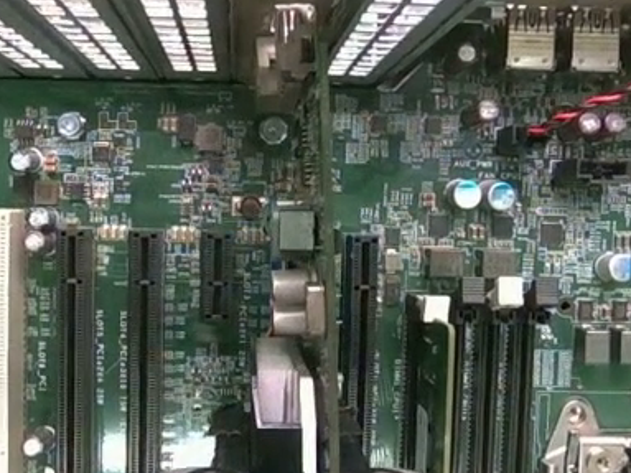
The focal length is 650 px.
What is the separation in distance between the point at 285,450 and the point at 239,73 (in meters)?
0.101

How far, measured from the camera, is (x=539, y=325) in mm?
199

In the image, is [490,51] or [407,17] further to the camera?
[490,51]

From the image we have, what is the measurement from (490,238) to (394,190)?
3.1 centimetres

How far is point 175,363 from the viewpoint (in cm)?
18.6

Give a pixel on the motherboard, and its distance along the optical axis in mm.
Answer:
[170, 302], 185 mm

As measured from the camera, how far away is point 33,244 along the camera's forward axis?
0.563 ft

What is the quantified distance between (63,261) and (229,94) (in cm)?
6.7

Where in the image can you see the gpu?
(285, 365)

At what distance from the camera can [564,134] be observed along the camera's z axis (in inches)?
7.56

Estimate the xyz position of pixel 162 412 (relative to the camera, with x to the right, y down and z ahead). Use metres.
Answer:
(-0.045, 0.051, 0.186)

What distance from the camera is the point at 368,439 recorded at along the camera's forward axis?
0.192 meters

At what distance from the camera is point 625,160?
19.9 centimetres

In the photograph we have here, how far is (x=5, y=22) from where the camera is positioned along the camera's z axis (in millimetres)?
122

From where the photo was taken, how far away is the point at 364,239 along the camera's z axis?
181 millimetres

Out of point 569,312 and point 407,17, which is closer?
point 407,17

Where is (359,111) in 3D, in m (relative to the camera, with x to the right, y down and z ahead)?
(0.013, -0.036, 0.190)

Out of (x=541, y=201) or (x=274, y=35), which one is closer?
(x=274, y=35)

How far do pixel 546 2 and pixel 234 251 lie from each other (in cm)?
10.6
